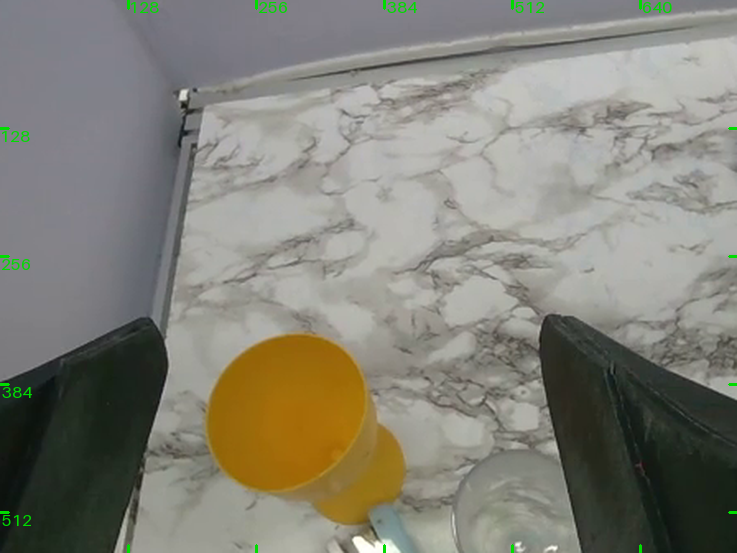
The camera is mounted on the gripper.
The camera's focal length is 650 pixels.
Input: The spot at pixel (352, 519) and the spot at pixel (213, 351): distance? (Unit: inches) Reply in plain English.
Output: Estimated: 7.1in.
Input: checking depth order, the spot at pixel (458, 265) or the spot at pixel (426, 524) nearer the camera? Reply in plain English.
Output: Looks like the spot at pixel (426, 524).
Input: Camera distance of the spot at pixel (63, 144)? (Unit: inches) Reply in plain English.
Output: The camera is 20.2in from the spot at pixel (63, 144).
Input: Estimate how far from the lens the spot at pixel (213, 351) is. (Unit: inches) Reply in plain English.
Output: 21.3in.
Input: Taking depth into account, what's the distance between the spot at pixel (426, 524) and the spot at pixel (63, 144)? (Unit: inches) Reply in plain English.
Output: My estimate is 15.8in.
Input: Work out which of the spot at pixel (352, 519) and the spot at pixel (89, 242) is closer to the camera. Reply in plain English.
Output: The spot at pixel (352, 519).
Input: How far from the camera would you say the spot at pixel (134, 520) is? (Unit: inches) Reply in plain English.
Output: Looks like 19.3in.
